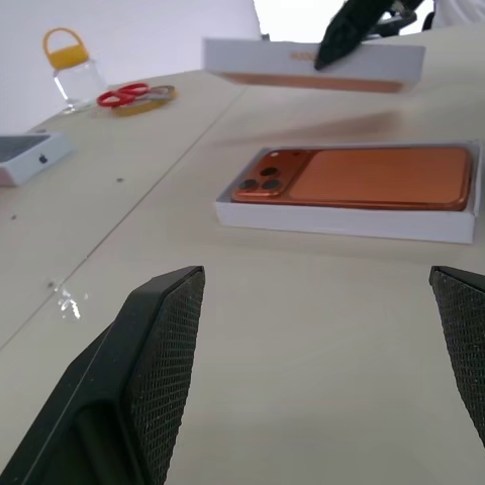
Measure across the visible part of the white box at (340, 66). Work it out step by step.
True size ~ 17.5 cm
Edges: (204, 62), (421, 69)
Size in pixels = sqrt((421 - 204)**2 + (69 - 62)**2) = 217 px
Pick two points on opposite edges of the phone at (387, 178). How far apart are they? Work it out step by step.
True size ~ 15.6 cm
Edges: (243, 178), (470, 178)
Size in pixels = 470 - 243 = 227 px
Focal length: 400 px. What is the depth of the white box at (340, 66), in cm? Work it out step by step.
Distance from the camera = focal length * true size / size in pixels = 400 * 17.5 / 217 = 32.3 cm
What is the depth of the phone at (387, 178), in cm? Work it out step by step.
Distance from the camera = focal length * true size / size in pixels = 400 * 15.6 / 227 = 27.5 cm
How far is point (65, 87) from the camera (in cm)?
68.0
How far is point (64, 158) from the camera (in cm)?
51.8
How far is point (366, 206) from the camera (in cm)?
24.3
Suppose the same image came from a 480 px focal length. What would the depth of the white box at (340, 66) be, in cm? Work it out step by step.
Distance from the camera = focal length * true size / size in pixels = 480 * 17.5 / 217 = 38.7 cm
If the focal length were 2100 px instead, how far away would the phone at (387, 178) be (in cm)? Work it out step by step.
Distance from the camera = focal length * true size / size in pixels = 2100 * 15.6 / 227 = 144.3 cm
